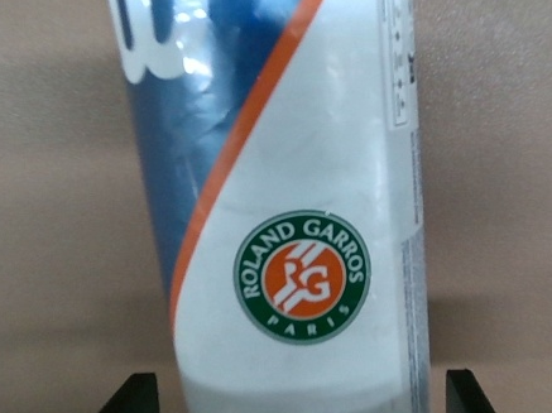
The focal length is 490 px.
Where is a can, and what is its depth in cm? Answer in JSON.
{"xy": [281, 212], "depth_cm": 10.2}
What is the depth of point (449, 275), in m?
0.18
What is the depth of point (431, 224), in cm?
17.6
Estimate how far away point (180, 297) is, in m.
0.11
